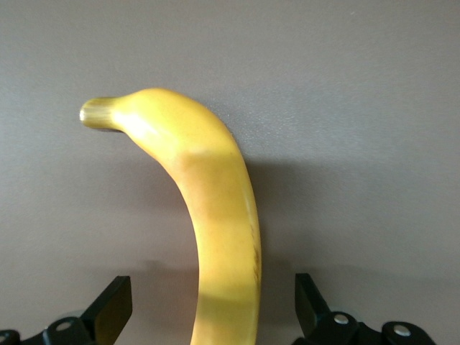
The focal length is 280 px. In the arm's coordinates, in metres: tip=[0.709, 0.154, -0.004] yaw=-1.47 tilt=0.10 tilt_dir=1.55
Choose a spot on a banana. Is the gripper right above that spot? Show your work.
Banana: at (168, 123)
Spot straight below the gripper: (214, 280)
Offset right in the picture: about -0.014 m
Offset up in the picture: about 0.089 m
Picture right, in the arm's axes = (cos(yaw), sin(yaw)) = (cos(-1.47), sin(-1.47)) = (0.101, -0.995)
Picture up, in the arm's axes = (-sin(yaw), cos(yaw)) = (0.995, 0.101)
Move = offset right * picture right + offset up * picture up = -0.014 * (0.101, -0.995) + 0.089 * (0.995, 0.101) = (0.087, 0.023) m
Goal = tip + move = (0.709, 0.154) + (0.087, 0.023) = (0.796, 0.177) m
Length of the move = sqrt(0.087^2 + 0.023^2) = 0.090 m
Lined up (within 0.02 m)? 0.090 >= 0.02, so no
